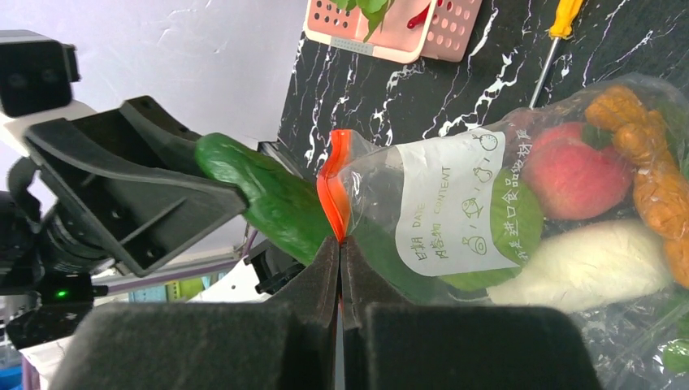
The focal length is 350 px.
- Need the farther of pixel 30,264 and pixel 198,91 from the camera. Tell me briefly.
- That would be pixel 198,91.
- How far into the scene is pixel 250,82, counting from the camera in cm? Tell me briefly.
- Roughly 66.1 centimeters from the viewpoint.
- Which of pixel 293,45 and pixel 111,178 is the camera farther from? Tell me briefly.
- That's pixel 293,45.
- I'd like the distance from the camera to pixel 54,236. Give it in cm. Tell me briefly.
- 24.6 centimeters or so.
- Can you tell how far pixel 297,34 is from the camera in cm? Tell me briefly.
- It's 64.6 centimeters away.
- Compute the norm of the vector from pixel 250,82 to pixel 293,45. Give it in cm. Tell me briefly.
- Around 10.6 centimeters.
